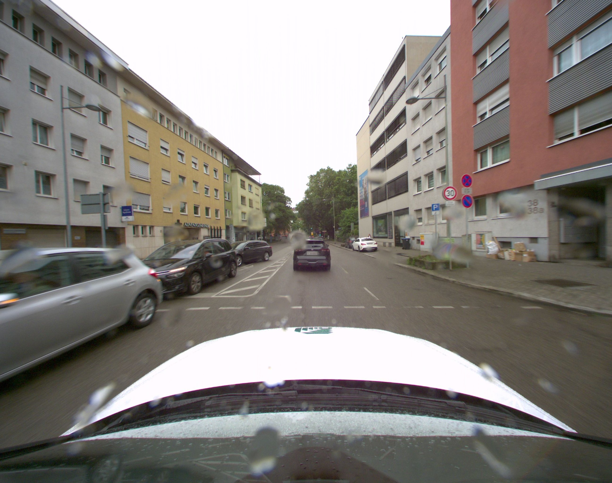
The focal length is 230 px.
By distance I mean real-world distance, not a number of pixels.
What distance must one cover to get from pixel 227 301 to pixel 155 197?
69.6ft

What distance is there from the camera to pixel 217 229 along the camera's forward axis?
109 feet

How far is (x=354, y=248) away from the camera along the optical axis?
25106 millimetres

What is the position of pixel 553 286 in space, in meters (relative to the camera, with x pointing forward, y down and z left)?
(6.75, 1.34, -7.17)

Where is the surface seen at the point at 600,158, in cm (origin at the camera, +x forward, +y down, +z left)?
(814, -285, -1031)

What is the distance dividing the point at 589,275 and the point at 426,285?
5131 millimetres

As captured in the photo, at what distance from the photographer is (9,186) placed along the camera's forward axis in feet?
40.5

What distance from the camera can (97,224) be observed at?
16547 mm

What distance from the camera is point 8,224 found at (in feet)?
39.4

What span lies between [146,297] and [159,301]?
418 millimetres

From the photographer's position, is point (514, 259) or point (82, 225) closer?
point (514, 259)

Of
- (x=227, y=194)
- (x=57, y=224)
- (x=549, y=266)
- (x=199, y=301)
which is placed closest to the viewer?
(x=199, y=301)

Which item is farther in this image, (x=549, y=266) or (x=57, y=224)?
(x=57, y=224)

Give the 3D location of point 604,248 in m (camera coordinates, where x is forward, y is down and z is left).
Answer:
(8.37, 0.29, -10.75)

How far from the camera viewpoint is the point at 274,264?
1424 cm

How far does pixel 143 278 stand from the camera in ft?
14.5

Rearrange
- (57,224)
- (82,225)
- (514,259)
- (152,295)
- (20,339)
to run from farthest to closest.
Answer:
(82,225) → (57,224) → (514,259) → (152,295) → (20,339)

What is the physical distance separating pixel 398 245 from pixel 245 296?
2124cm

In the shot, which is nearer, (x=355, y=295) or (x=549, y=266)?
(x=355, y=295)

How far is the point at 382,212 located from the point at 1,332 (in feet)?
95.9

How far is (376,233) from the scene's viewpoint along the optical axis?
32.6 metres

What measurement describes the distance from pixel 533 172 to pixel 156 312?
15010mm

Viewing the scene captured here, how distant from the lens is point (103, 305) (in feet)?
11.1
